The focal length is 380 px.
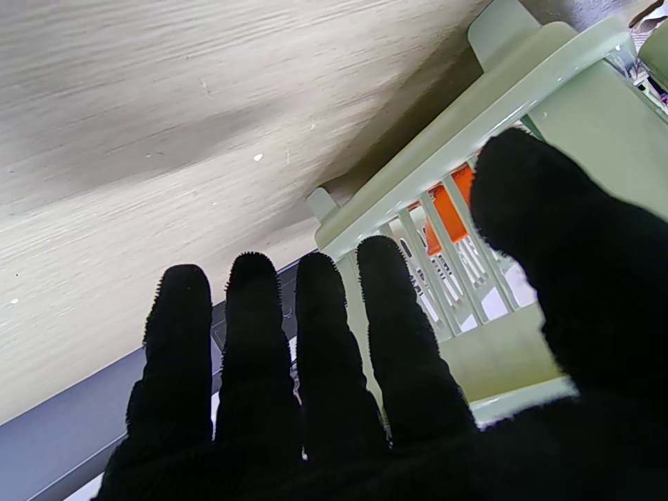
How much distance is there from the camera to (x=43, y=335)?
269 mm

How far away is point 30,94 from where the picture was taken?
0.104 metres

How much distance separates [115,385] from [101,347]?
147mm

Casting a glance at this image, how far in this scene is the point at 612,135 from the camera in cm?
18.5

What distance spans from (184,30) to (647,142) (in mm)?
201

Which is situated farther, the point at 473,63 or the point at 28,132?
the point at 473,63

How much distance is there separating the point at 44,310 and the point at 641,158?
33.9 centimetres

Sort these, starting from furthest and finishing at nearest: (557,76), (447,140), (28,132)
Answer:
(447,140)
(557,76)
(28,132)

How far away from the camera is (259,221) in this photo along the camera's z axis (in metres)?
0.327

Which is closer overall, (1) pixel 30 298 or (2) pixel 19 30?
(2) pixel 19 30

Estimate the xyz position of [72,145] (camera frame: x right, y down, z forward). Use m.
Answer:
(-0.092, -0.037, 0.130)

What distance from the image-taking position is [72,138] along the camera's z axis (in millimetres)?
127

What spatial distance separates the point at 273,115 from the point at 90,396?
0.487 metres

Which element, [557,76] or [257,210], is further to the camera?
[257,210]

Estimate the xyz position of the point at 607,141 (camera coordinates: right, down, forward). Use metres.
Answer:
(0.131, -0.052, 0.186)

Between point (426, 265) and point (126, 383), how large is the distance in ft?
1.502

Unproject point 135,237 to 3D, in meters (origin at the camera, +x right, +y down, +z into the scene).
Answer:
(-0.116, -0.008, 0.217)

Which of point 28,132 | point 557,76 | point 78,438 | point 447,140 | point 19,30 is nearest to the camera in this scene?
point 19,30

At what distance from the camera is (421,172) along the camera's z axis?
0.243 metres

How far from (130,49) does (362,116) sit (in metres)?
0.167

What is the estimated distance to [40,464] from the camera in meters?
0.449

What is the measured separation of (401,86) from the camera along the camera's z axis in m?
0.248

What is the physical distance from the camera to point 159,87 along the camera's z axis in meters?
0.130
